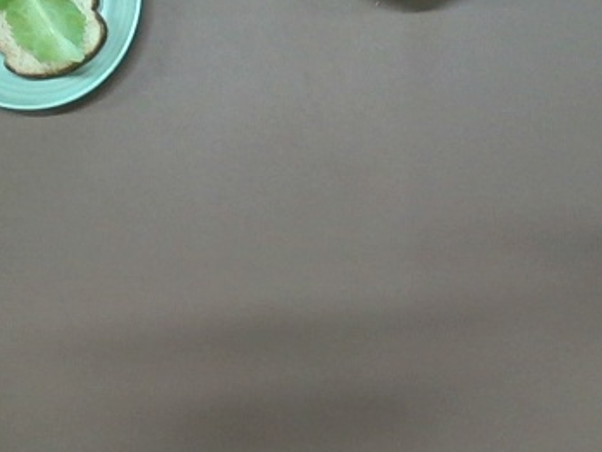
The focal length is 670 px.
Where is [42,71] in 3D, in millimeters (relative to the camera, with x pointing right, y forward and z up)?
(-219, 578, 129)

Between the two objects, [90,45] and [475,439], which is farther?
[475,439]

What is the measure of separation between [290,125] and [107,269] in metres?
0.212

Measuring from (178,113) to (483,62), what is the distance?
0.271m

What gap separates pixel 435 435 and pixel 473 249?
0.605 feet

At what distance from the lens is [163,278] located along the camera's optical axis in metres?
0.613

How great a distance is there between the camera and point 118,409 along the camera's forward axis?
62.4 centimetres

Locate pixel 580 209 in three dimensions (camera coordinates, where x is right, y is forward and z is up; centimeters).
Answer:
(25.5, 61.5, 1.4)

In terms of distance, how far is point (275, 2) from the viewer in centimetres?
59.2

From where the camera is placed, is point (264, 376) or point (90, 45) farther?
point (264, 376)

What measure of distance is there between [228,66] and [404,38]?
0.506ft

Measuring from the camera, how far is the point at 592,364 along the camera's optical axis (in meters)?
0.629

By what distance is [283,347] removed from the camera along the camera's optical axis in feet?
2.037

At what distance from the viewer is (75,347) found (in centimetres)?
61.7

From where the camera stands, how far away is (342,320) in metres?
0.619

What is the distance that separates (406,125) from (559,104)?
0.451 feet

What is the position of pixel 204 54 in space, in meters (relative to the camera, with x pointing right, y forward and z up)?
(-0.084, 0.595, 0.147)

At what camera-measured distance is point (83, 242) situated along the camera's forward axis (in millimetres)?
608

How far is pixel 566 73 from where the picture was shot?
603mm

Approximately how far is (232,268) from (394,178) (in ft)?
0.550
